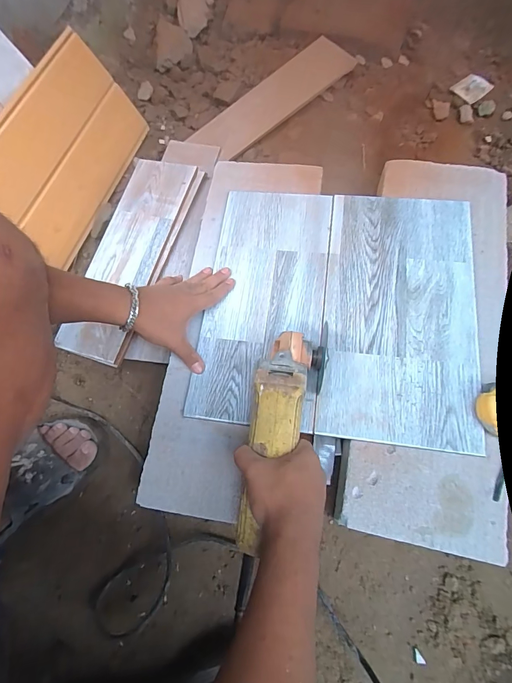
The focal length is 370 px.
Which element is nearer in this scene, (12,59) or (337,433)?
(337,433)

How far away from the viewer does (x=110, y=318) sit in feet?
1.524

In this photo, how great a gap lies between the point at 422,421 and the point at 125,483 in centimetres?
44.1

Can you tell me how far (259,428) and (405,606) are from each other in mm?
324

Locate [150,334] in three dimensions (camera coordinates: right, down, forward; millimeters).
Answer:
(-140, -10, 491)

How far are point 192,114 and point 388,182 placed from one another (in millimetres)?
485

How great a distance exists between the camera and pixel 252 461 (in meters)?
0.396

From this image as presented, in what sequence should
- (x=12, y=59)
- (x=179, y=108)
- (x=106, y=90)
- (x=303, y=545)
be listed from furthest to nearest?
(x=179, y=108), (x=106, y=90), (x=12, y=59), (x=303, y=545)

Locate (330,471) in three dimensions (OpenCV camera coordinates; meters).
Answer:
(0.113, 0.196, 0.561)

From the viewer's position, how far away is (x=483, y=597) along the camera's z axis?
0.491 metres

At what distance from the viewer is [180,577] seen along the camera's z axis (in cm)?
51.9

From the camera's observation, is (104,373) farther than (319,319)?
Yes

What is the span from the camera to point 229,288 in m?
0.575

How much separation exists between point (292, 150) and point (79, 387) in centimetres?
62.3

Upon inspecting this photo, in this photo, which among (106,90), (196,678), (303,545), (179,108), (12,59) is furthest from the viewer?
(179,108)

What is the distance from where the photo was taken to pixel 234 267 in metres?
0.601

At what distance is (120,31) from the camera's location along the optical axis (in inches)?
33.78

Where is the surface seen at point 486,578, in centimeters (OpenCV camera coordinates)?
(31.2, 31.9, 49.9)

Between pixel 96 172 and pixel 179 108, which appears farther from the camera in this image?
pixel 179 108

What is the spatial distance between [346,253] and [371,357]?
0.175 meters

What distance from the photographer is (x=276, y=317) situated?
0.560 metres

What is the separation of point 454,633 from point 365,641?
4.55 inches

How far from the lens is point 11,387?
27.3 cm
